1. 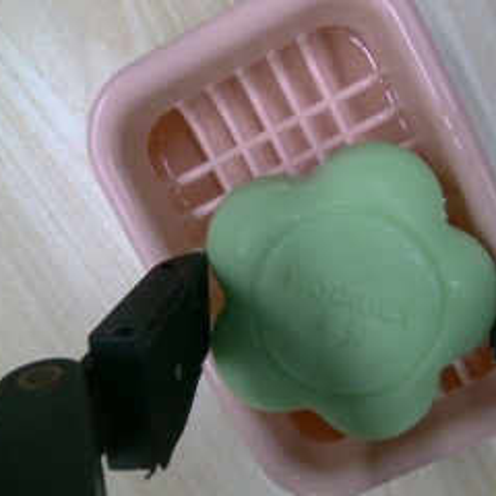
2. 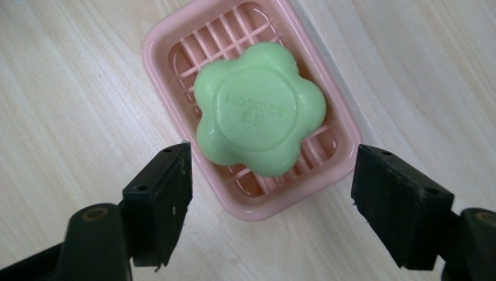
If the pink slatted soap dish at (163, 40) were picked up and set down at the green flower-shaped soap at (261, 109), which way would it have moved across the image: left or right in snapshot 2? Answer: Right
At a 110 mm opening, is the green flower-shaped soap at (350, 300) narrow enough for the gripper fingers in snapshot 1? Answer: Yep
